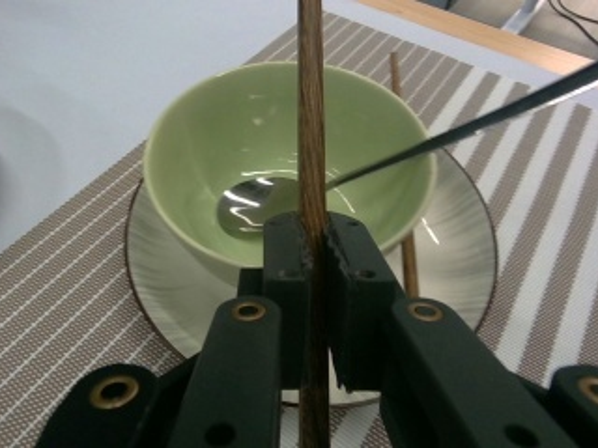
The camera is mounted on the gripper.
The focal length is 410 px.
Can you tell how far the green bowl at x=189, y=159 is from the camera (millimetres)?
199

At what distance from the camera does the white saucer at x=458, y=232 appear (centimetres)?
21.7

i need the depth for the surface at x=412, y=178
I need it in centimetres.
17.9

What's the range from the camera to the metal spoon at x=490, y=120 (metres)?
0.160

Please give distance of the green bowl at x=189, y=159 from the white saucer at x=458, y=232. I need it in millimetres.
144

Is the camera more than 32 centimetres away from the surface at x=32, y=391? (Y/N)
N.

